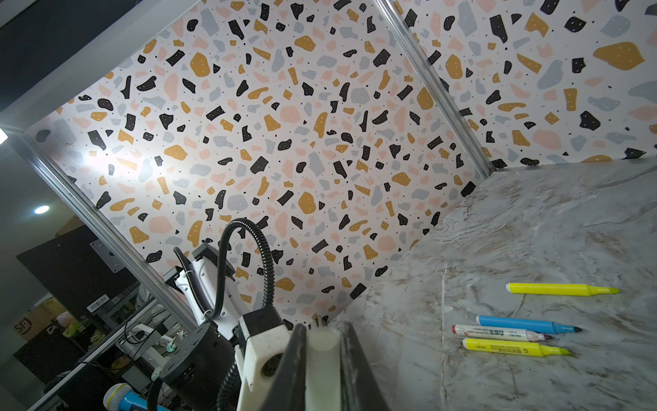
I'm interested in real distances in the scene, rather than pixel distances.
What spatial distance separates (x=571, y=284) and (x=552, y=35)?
441mm

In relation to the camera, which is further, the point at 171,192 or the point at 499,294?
the point at 171,192

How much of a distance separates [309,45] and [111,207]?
739 millimetres

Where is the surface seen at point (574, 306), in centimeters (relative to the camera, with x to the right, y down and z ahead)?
(35.0, 13.4, 32.1)

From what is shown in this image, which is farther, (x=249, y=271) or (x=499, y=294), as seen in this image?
(x=249, y=271)

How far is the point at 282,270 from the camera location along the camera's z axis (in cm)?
73.9

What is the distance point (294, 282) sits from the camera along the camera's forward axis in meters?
0.74

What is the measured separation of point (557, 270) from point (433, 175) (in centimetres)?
45.0

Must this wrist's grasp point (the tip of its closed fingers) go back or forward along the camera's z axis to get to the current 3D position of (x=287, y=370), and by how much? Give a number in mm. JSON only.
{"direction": "back", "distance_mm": 26}

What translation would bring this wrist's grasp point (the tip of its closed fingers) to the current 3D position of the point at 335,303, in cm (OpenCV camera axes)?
(4.0, 26.2, 66.9)

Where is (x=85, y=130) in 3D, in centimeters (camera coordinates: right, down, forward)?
(-66.8, -19.1, 64.7)

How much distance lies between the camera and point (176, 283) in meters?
0.43

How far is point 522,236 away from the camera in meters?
0.47

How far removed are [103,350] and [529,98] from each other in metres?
1.30

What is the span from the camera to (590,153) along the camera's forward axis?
0.52 m

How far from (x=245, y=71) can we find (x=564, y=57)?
2.509 ft

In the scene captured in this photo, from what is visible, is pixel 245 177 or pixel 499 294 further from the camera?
pixel 245 177

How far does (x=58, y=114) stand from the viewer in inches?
24.94

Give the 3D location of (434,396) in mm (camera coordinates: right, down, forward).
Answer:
(169, 275, 350)

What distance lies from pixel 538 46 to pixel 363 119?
0.42 metres

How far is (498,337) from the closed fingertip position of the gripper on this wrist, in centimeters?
38.9

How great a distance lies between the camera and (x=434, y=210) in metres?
0.79

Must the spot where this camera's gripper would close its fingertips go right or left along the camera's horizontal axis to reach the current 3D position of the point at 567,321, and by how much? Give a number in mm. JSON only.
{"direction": "right", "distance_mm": 334}

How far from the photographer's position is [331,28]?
2.366 feet

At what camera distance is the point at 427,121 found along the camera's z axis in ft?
2.52
